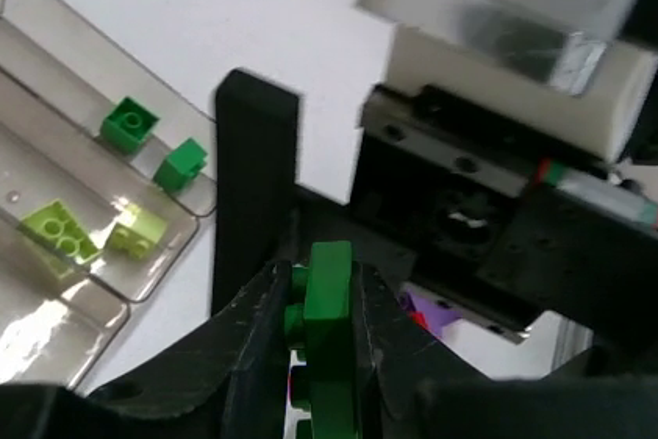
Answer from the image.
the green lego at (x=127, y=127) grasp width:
3.3 cm.
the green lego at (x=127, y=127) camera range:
46.9 cm.
